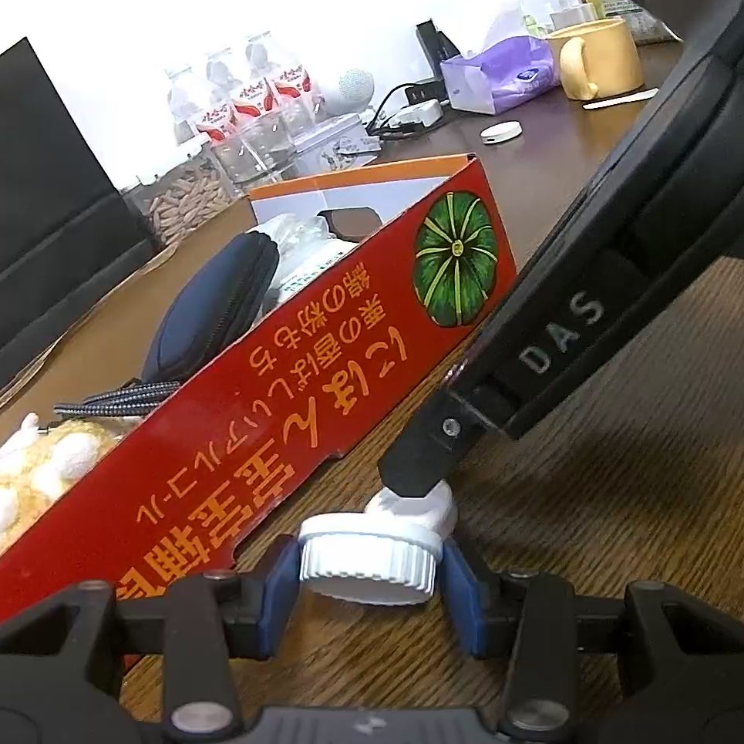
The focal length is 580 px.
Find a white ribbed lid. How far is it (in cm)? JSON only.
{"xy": [353, 557], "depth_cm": 14.1}
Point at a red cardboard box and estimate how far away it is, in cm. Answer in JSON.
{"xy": [297, 390], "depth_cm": 20.9}
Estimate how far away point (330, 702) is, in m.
0.15
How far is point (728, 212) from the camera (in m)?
0.07
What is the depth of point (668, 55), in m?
0.59
